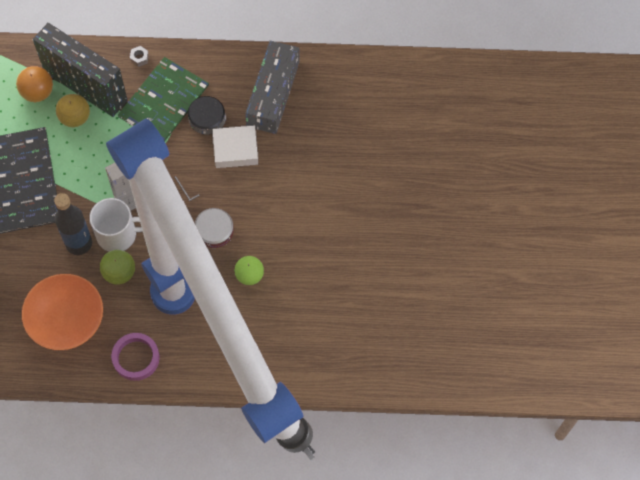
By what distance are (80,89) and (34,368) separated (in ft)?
2.144

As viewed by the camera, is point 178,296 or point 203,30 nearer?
point 178,296

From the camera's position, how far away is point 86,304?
9.557ft

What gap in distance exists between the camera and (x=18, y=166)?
3036 millimetres

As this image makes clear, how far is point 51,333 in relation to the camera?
9.488ft

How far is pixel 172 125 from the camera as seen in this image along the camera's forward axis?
3081 mm

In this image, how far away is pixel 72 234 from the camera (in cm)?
285.9

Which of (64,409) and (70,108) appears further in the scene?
(64,409)

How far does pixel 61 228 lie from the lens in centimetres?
283.8

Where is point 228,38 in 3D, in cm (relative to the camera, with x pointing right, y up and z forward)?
(-26.4, 58.2, 389.6)

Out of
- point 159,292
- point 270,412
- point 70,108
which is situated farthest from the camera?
point 70,108

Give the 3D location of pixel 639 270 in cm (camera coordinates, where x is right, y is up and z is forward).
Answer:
(70.4, -6.7, 297.4)

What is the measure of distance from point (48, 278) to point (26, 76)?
486 mm

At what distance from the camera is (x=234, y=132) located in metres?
3.053

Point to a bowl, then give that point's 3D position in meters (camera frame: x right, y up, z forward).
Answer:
(62, 311), at (-0.556, -0.154, 2.913)

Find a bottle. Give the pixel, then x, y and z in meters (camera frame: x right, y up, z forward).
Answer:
(72, 226), at (-0.519, 0.028, 2.833)

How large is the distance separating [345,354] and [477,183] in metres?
0.505

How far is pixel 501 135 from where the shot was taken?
3095mm

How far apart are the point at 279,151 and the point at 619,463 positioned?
120.8 cm
